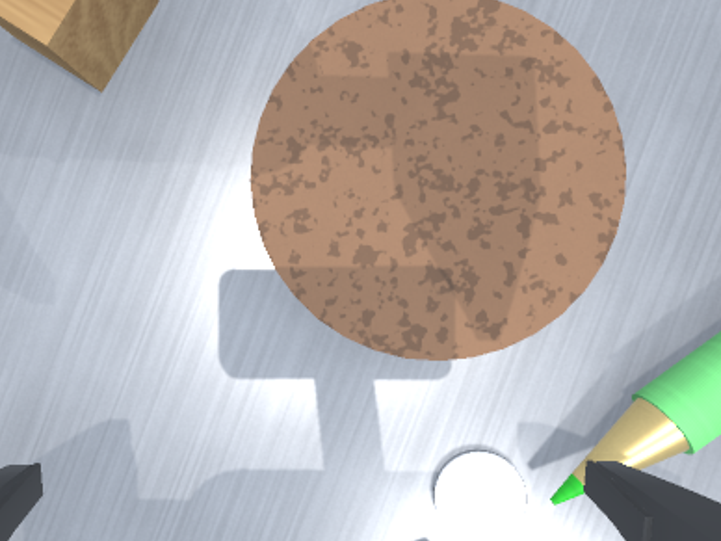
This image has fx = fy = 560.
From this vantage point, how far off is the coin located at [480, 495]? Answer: Seen from the camera, the coin located at [480, 495] lies at a depth of 141 mm.
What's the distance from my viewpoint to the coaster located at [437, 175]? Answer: The coaster located at [437, 175] has a depth from the camera of 141 mm.
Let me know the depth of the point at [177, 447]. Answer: The scene depth at the point at [177, 447] is 139 mm.
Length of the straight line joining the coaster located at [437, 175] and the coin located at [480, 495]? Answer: The real-world distance between the coaster located at [437, 175] and the coin located at [480, 495] is approximately 80 mm.
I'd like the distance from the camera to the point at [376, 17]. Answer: The point at [376, 17] sits 142 mm from the camera.
